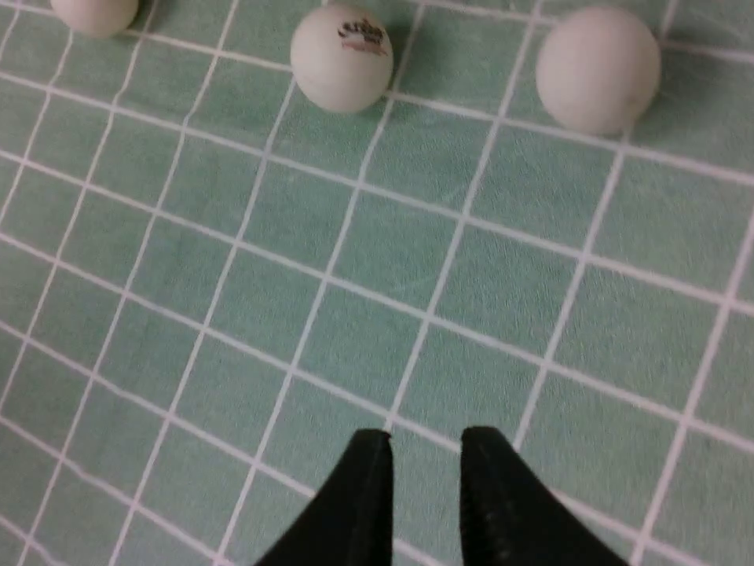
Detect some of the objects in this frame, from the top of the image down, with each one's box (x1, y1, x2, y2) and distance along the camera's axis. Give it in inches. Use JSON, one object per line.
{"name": "white ball", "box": [291, 4, 393, 113], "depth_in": 10.5}
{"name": "white ball", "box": [536, 7, 661, 135], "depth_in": 9.1}

